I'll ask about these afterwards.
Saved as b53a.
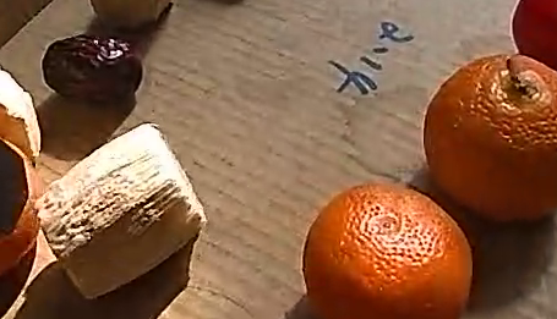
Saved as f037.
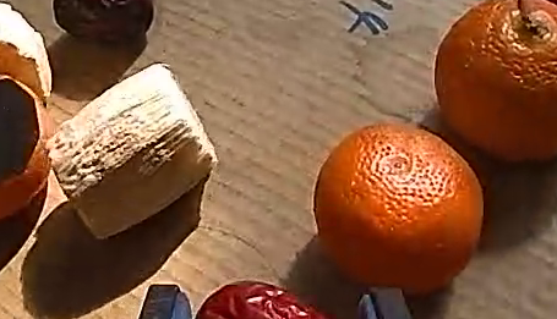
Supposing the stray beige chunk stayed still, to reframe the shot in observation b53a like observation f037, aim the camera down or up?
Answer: down
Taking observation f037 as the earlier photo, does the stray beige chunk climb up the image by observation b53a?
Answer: no
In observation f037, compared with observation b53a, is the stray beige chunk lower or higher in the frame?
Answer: higher
